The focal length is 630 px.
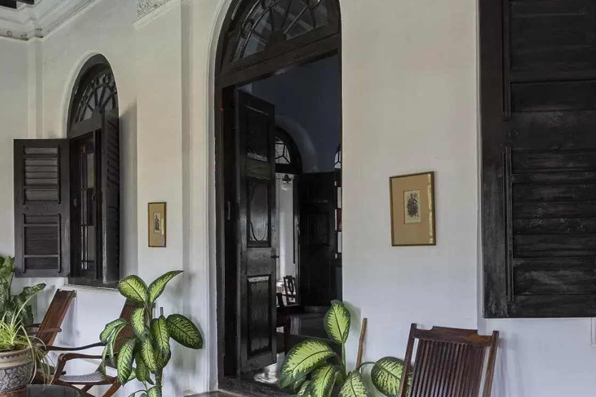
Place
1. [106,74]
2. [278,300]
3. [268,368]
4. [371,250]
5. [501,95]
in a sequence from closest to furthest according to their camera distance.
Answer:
[501,95] → [371,250] → [268,368] → [106,74] → [278,300]

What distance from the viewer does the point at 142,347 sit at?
15.7 feet

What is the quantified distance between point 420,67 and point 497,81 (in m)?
0.66

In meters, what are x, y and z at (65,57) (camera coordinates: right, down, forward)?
(-2.83, -1.72, 7.43)

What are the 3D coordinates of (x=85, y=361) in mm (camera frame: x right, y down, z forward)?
(-2358, 1811, 6759)

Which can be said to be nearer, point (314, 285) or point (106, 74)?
point (106, 74)

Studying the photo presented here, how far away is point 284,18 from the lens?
15.5 feet

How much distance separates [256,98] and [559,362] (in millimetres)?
3384

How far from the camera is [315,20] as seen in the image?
14.7 ft

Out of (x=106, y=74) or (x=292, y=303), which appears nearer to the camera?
(x=106, y=74)

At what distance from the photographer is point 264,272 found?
5.58m

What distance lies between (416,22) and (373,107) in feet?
1.74

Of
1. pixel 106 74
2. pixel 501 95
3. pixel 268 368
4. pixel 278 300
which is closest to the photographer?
pixel 501 95

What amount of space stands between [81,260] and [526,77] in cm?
572

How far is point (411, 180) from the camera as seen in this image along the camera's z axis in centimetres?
353

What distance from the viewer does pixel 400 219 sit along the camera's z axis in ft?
11.7

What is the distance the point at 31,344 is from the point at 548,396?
104 inches

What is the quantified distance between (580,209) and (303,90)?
6.91 metres

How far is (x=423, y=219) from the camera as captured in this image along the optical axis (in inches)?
136

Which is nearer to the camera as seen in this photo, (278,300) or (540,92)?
(540,92)

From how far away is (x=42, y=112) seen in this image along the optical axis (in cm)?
788

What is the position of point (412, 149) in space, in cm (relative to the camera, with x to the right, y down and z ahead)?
(63, -27, 355)

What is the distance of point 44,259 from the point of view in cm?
719
